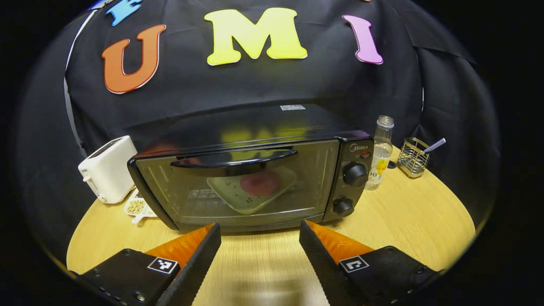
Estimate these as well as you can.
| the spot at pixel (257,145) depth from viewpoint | 0.160 m |
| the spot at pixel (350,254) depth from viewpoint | 0.080 m |
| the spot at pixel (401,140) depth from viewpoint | 0.639 m |
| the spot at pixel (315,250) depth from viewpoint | 0.101 m |
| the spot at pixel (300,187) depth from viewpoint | 0.198 m |
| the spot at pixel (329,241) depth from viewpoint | 0.104 m |
